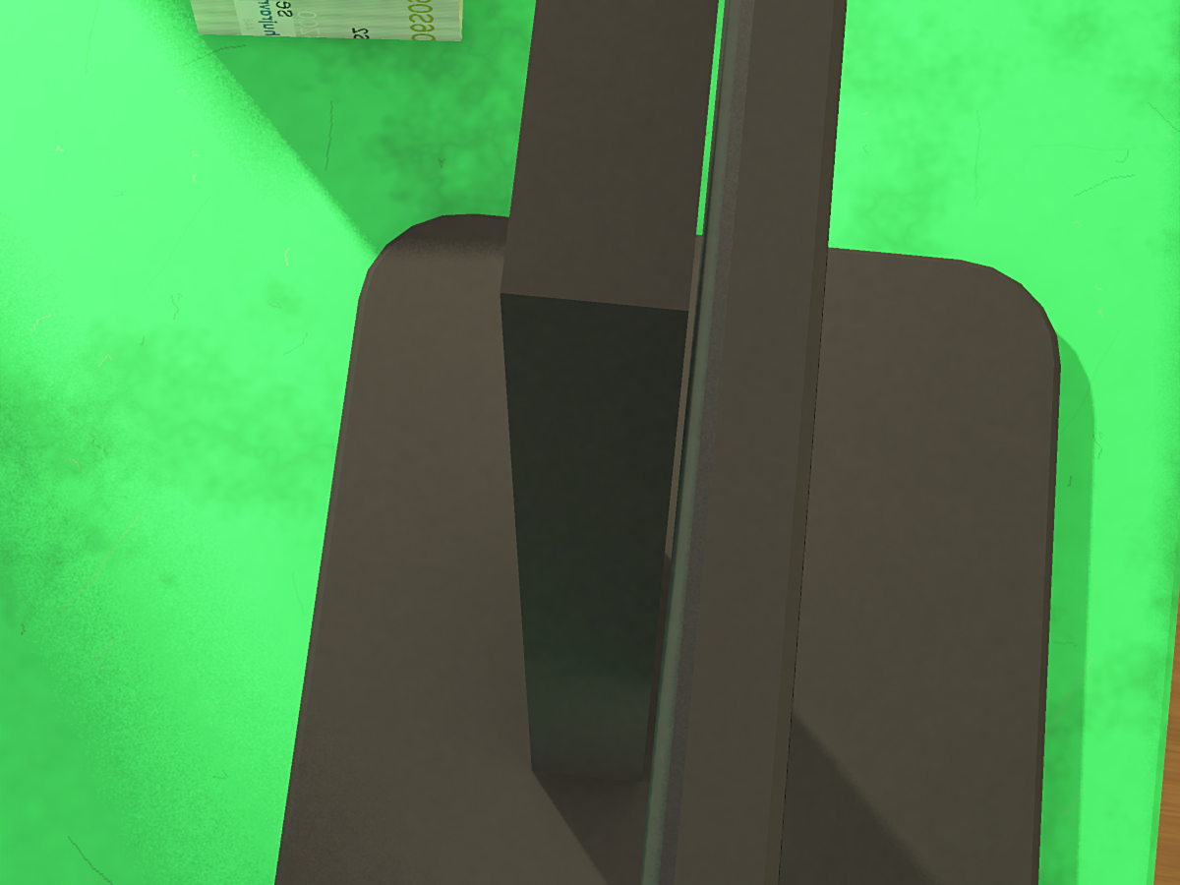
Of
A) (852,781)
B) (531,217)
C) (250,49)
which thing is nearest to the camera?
(531,217)

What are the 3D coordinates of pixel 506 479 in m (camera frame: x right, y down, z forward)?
(-0.020, 0.009, 0.631)

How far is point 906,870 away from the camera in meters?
0.599

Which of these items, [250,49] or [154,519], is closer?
[154,519]

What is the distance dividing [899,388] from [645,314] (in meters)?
0.292

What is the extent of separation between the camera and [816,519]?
2.060ft

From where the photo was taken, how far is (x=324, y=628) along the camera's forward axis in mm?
618

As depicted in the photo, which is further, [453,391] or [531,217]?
[453,391]

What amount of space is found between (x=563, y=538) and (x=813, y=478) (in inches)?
7.59

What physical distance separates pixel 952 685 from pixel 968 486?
4.9 cm

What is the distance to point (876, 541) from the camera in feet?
2.054

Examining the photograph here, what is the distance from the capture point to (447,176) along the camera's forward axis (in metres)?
0.669

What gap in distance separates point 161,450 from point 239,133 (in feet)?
0.283

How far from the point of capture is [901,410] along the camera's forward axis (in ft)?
2.091

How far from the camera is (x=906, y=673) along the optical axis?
2.018 ft

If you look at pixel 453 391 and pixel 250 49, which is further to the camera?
pixel 250 49

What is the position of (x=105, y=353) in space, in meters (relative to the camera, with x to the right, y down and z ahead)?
(-0.118, -0.022, 0.652)

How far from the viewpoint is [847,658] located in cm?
61.6

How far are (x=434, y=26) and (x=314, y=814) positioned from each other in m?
0.203

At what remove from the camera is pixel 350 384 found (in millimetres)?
640

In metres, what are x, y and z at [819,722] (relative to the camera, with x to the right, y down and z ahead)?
(0.052, 0.064, 0.611)

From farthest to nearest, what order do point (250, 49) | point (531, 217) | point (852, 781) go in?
point (250, 49) → point (852, 781) → point (531, 217)

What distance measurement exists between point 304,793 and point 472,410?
3.91 inches
